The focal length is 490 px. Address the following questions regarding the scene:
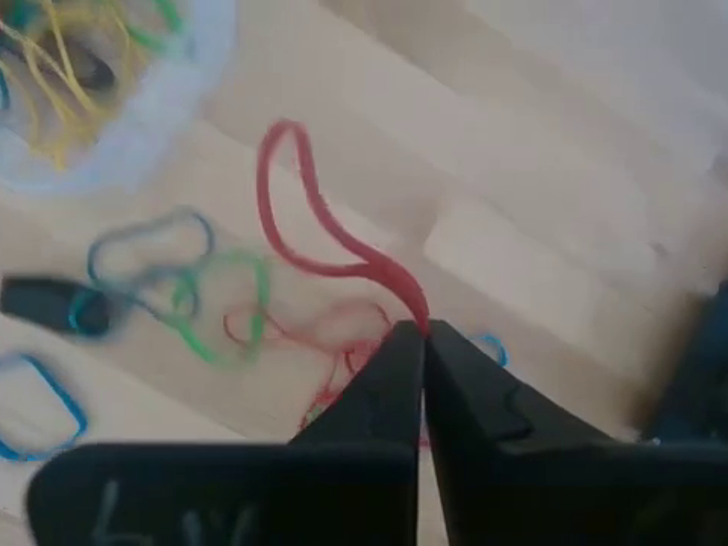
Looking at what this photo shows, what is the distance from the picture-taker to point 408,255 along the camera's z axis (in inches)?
11.26

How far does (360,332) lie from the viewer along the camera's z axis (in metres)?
0.282

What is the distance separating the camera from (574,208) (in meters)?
0.301

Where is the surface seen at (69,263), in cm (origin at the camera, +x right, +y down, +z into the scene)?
(-15.7, -0.5, 25.9)

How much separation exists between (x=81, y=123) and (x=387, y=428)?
0.271m

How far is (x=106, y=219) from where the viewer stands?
26.2 centimetres

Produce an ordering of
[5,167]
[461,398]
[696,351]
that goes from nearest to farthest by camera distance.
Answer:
1. [461,398]
2. [5,167]
3. [696,351]

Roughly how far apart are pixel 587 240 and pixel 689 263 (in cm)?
7.3

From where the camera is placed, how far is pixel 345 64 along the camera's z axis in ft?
0.921

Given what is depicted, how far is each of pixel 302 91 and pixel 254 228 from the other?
82 mm

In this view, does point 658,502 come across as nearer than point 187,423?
Yes

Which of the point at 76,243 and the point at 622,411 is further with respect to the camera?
the point at 622,411

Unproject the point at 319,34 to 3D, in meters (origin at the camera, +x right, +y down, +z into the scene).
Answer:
(-0.025, -0.136, 0.278)

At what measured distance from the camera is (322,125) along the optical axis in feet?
0.915

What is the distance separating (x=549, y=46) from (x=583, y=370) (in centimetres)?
20.0

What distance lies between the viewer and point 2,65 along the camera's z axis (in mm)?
248

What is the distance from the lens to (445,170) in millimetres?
289
